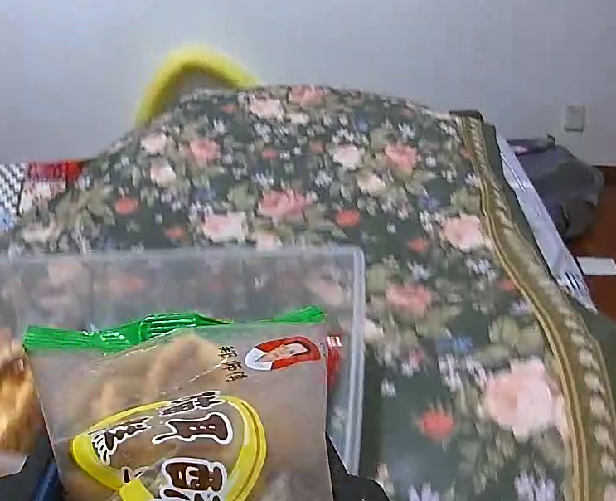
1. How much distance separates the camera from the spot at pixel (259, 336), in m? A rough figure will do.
0.11 m.
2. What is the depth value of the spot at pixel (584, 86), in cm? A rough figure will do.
It's 151 cm away.
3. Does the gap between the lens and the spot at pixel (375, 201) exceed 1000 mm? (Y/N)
N.
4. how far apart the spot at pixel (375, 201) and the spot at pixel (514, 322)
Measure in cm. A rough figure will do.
Looks like 27 cm.
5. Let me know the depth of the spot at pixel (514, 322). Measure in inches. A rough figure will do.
I'd say 13 in.
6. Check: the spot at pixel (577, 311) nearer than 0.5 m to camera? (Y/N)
Y.
